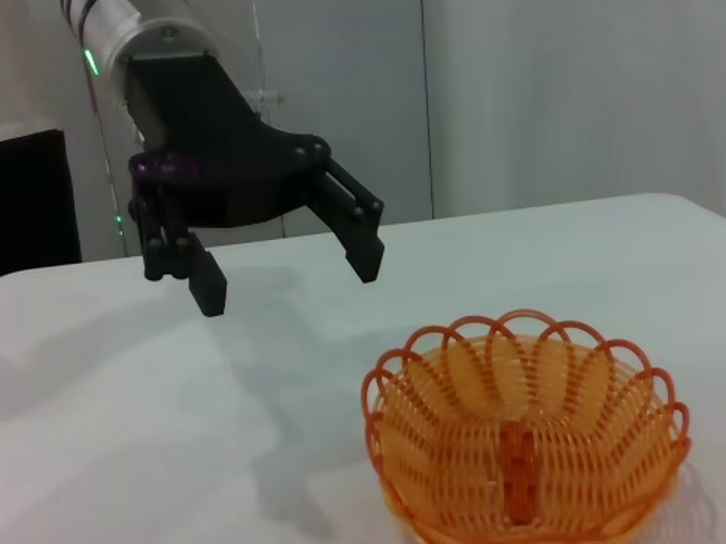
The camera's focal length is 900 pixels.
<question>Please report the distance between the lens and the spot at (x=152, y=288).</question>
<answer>67.6 centimetres.</answer>
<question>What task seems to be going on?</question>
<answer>The robot seems to be putting a block into a basket or taking it out.</answer>
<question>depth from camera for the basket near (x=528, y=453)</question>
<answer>42.8 centimetres.</answer>
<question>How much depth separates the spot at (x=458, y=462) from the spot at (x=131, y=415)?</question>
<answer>7.4 centimetres.</answer>
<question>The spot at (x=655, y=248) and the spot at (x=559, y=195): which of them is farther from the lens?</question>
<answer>The spot at (x=559, y=195).</answer>
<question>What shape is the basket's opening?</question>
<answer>The basket's opening is round.</answer>
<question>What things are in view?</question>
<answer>Robot gripper, woven basket, reddish block, white table, black object, grey wall</answer>
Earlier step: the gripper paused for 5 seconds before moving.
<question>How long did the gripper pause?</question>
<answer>The gripper paused for 5 seconds.</answer>
